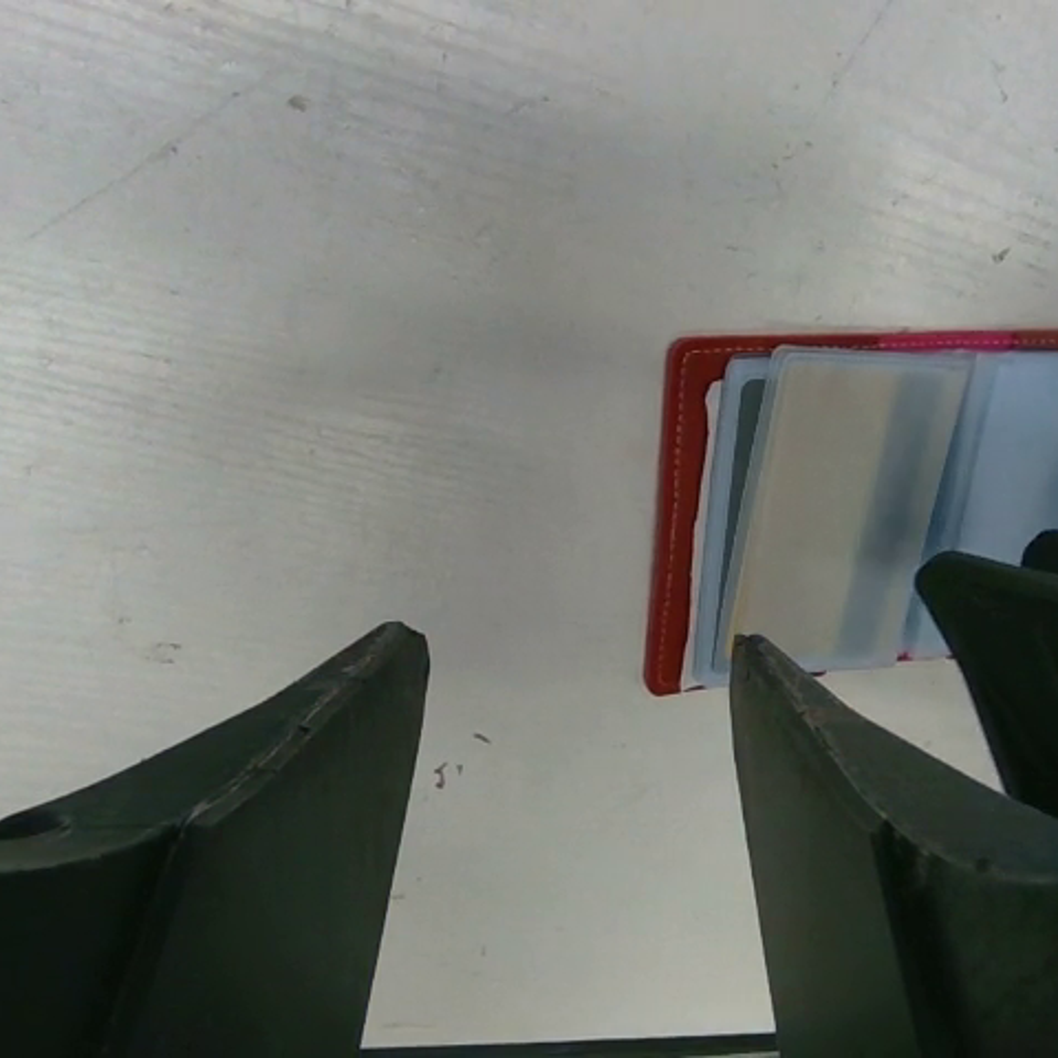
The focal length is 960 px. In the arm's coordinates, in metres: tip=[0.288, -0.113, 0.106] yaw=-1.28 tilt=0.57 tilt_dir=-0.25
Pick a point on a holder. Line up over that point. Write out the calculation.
Holder: pixel (677, 530)
Where the gripper would land: (463, 458)
Gap right in the picture ~ 0.057 m
Gap up in the picture ~ -0.025 m
Picture right, in the arm's axes = (cos(yaw), sin(yaw)) = (cos(-1.28), sin(-1.28)) = (0.287, -0.958)
Picture up, in the arm's axes = (-sin(yaw), cos(yaw)) = (0.958, 0.287)
Move = gap right * picture right + gap up * picture up = 0.057 * (0.287, -0.958) + (-0.025) * (0.958, 0.287) = (-0.008, -0.062) m
Goal = tip + move = (0.288, -0.113) + (-0.008, -0.062) = (0.280, -0.175) m
Distance to move = sqrt((-0.008)**2 + (-0.062)**2) = 0.063 m
Already lined up (within 0.02 m)? 0.063 >= 0.02, so no
